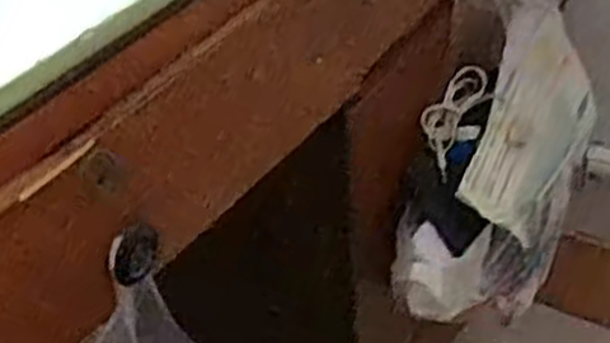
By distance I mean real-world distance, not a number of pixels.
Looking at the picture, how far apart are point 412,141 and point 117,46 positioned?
1.322 feet

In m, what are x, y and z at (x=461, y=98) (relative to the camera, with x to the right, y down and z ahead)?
(0.135, -0.063, 0.868)

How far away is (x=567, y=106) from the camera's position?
2.931 feet

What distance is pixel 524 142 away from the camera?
84.6 centimetres

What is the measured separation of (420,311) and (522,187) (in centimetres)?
13.5

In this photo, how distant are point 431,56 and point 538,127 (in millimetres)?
113

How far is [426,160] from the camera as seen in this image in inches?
33.96

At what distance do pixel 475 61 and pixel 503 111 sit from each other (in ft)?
0.164

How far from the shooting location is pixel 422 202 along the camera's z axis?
0.877 meters

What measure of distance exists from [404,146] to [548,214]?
0.130 meters

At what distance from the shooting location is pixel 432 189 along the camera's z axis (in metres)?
0.873

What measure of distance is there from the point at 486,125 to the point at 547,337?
57.0cm

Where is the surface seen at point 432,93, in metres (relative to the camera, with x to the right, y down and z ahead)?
(0.108, -0.067, 0.852)

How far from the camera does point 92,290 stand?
0.564 m

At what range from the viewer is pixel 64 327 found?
563 mm

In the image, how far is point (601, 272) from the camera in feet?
4.070

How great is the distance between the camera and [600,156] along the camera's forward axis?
3.670ft

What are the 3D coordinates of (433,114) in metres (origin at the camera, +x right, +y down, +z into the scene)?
(0.110, -0.049, 0.860)
